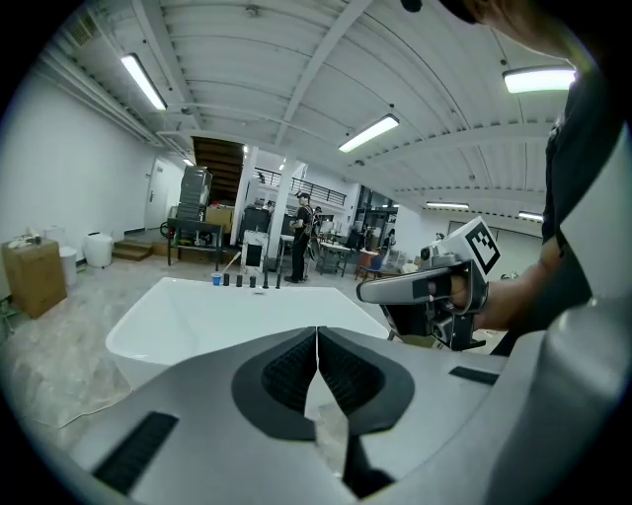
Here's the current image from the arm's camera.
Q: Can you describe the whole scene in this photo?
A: A gripper with dark, ridged fingers points into a large, bright room with white walls and long ceiling lights. A smooth white surface lies ahead of it, and at the right someone holds a device with a black-and-white square marker. Other people, desks and a cardboard box are visible further back.
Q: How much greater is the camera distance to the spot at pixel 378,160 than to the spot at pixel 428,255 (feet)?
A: 8.0 feet
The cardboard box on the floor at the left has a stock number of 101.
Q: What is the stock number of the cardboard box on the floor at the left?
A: The stock number of the cardboard box is 101.
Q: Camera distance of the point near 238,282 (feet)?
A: 3.4 feet
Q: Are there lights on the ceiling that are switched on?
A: Yes, several long ceiling lights are on.
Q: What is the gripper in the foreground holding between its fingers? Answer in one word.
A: Nothing
